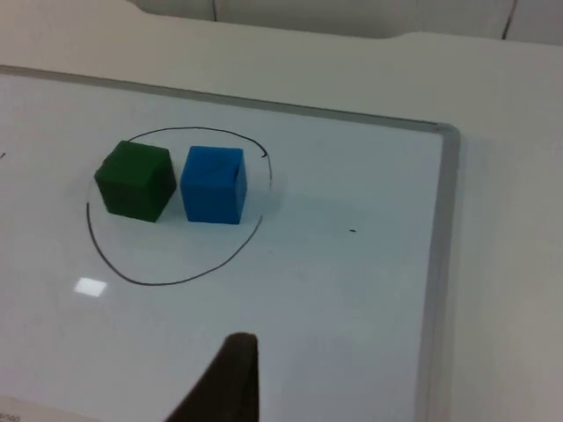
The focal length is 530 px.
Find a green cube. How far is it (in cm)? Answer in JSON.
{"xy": [135, 180], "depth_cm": 46.0}
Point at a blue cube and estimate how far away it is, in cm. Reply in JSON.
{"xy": [214, 175], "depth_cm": 45.9}
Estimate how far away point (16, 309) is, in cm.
43.6
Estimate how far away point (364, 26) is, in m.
0.736
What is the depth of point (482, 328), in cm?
41.7
